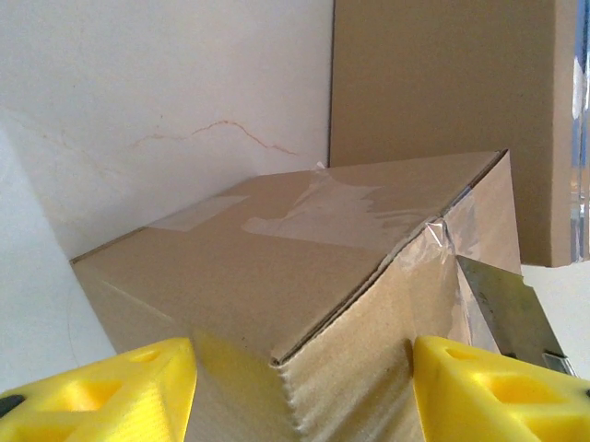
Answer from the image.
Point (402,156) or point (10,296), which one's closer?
Point (10,296) is nearer.
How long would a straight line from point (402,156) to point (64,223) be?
Best guess: 0.212 meters.
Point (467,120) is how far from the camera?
Its depth is about 0.224 meters.
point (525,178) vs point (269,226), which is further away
Farther: point (525,178)
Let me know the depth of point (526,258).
0.202 meters from the camera.
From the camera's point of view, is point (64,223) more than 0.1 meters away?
yes
